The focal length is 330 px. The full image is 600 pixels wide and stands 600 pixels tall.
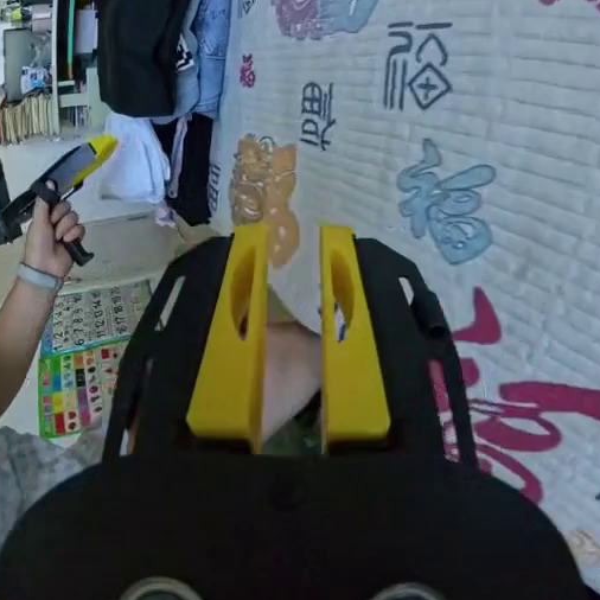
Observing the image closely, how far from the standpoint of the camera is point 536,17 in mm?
94

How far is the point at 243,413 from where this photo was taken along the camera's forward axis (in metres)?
0.07

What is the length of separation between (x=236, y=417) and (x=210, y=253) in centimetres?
5.2

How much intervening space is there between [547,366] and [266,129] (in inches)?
13.16

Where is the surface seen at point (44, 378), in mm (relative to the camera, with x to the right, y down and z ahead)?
(-1059, 382, 1153)

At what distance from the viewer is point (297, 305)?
371 millimetres

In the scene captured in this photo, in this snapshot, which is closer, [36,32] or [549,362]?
[549,362]

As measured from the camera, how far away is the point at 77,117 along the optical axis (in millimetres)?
1448

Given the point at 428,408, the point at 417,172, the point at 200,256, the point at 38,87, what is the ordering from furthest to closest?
the point at 38,87 > the point at 417,172 > the point at 200,256 > the point at 428,408

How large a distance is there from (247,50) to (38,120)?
5.674ft

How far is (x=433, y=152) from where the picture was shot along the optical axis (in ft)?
0.59

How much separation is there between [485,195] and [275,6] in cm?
27.9

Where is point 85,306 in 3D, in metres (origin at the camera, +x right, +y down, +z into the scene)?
(-1.089, 0.074, 1.505)

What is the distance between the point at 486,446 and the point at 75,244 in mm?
476

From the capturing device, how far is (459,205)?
18.0 centimetres

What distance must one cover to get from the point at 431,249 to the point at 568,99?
124 mm

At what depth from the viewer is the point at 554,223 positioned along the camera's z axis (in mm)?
136

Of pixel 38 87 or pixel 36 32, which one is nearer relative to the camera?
pixel 36 32

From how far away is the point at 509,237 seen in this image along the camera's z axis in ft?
0.53

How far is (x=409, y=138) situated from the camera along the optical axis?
19.2cm

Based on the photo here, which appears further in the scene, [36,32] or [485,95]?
[36,32]

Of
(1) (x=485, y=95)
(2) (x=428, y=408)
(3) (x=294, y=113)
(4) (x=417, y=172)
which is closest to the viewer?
(2) (x=428, y=408)

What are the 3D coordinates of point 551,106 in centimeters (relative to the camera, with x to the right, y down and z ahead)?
(12.3, -8.5, 11.3)
